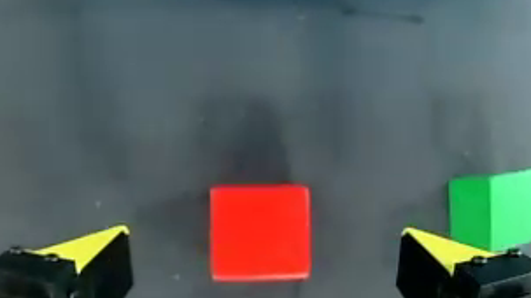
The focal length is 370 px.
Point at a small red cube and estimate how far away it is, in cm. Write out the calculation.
Position in the image: (260, 230)
Opposite edges: (209, 233), (311, 233)
Apparent size = 311 − 209 = 102 px
Real size ≈ 3.1 cm
Depth = focal length × real size ÷ apparent size = 370 × 3.1 ÷ 102 = 11.2 cm
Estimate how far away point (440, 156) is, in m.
0.145
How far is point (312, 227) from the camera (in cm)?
13.4
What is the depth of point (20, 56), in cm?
13.8
